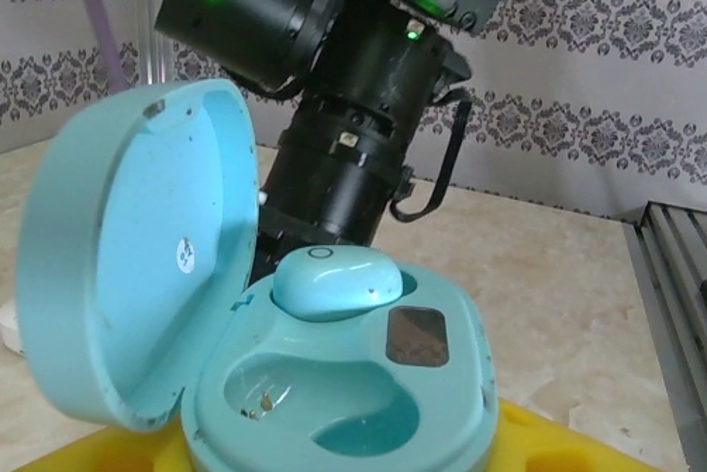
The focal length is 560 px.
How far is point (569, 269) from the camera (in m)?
0.521
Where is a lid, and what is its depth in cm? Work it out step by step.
Location: (127, 262)
Endpoints: (106, 423), (162, 85)
Size in the image = sqrt((162 - 106)**2 + (423 - 85)**2) = 343 px
Actual size ~ 4.0 cm
Distance from the camera = focal length * actual size / size in the image = 560 * 4.0 / 343 = 6.5 cm
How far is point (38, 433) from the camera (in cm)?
29.7
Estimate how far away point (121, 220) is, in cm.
6.9
